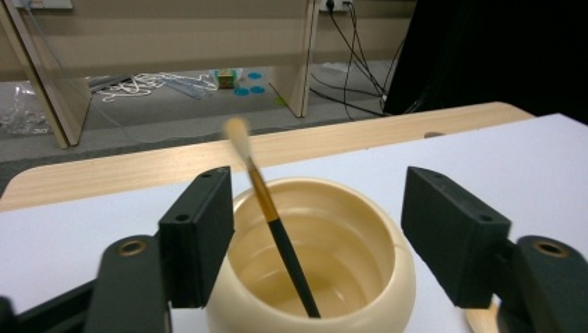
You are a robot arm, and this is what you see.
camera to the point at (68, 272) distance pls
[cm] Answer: 22.2 centimeters
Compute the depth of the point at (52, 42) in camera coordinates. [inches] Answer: 46.2 inches
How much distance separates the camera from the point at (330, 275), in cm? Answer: 20.7 centimeters
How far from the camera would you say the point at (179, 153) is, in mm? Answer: 382 millimeters
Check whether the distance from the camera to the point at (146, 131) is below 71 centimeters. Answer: no
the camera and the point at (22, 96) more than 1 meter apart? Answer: yes
